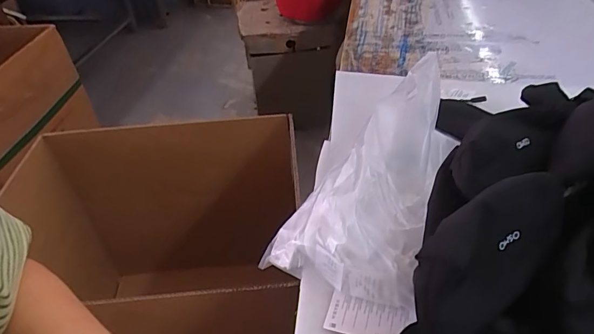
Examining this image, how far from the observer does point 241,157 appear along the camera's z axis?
1.030 metres

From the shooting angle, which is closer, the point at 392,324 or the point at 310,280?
the point at 392,324

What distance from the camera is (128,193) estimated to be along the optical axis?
43.59 inches

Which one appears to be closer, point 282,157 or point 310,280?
point 310,280

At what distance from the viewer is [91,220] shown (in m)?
1.143

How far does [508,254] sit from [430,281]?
0.074m

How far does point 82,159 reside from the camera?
1075 millimetres

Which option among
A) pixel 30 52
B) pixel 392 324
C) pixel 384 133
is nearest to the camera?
pixel 392 324

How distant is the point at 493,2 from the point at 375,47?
0.407 metres

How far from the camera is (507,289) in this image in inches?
13.90

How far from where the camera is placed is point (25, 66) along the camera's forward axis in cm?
141.9

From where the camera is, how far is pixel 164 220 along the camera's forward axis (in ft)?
3.725

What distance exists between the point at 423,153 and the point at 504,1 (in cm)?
78.2

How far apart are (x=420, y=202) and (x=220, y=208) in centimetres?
68.5

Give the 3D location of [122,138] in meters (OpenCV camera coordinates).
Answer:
(-0.428, -0.070, 1.041)

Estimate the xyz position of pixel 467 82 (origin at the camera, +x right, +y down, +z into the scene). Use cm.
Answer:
(31.6, -15.6, 78.6)

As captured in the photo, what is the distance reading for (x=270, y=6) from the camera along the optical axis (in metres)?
1.832

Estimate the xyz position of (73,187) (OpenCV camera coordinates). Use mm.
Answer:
(-587, 55, 1110)

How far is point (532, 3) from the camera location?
102.9 centimetres

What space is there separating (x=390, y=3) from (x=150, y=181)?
770 mm

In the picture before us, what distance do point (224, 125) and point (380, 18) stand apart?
462 millimetres

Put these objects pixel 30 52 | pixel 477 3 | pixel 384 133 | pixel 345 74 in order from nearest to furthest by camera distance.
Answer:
1. pixel 384 133
2. pixel 345 74
3. pixel 477 3
4. pixel 30 52

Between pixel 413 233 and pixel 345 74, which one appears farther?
pixel 345 74
